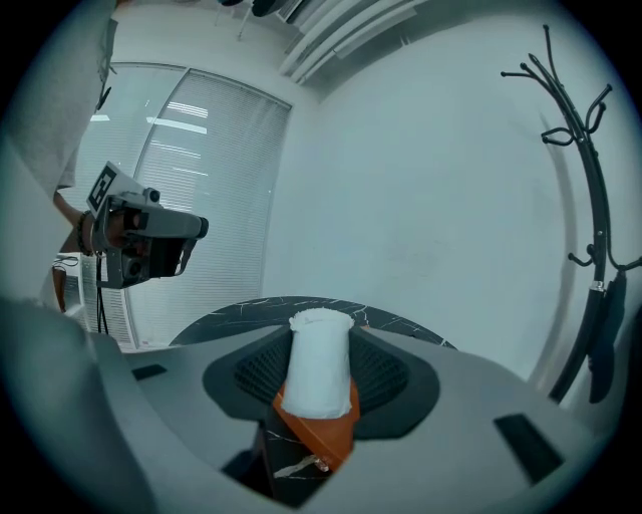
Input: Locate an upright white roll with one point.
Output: (319, 362)
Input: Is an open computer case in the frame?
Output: no
